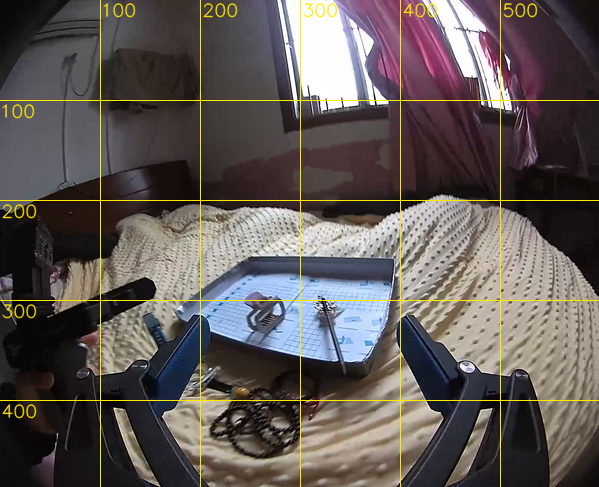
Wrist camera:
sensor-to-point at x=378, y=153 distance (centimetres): 114
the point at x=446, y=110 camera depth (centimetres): 80
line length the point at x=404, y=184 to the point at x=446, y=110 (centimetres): 47
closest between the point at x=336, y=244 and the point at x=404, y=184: point at x=336, y=244
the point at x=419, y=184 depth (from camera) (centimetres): 107
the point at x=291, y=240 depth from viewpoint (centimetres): 70
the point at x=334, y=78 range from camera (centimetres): 114
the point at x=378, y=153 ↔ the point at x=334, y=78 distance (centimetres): 59
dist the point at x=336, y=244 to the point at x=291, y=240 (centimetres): 19
